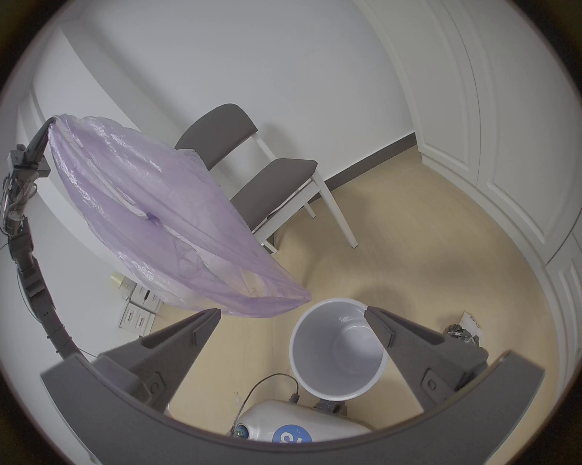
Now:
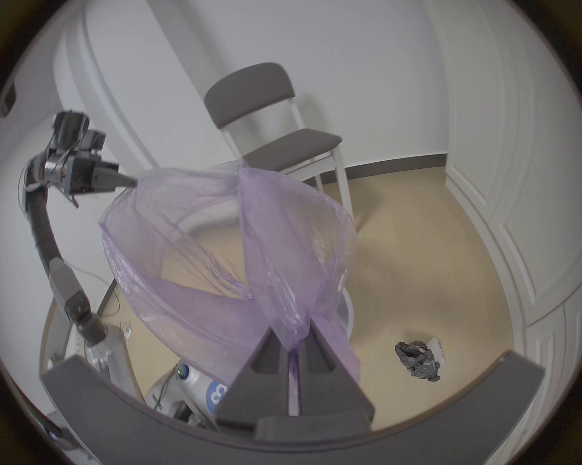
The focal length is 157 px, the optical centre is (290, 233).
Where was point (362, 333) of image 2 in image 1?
hidden
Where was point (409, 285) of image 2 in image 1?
[424, 274]
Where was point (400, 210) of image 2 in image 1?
[390, 204]
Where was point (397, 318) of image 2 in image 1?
[424, 309]
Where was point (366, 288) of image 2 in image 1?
[385, 291]
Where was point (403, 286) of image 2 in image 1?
[419, 277]
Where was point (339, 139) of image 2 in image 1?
[315, 163]
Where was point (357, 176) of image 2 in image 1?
[338, 185]
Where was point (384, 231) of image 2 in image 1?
[383, 230]
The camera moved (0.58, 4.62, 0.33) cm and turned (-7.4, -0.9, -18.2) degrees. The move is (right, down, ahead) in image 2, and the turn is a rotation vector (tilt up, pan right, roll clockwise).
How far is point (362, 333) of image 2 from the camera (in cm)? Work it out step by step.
Same point in image 1: hidden, so can't triangulate
Depth ≈ 41.3 cm
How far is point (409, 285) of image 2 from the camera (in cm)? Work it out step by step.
Same point in image 1: (424, 274)
Lens distortion: too large to triangulate
Depth ≈ 44.3 cm
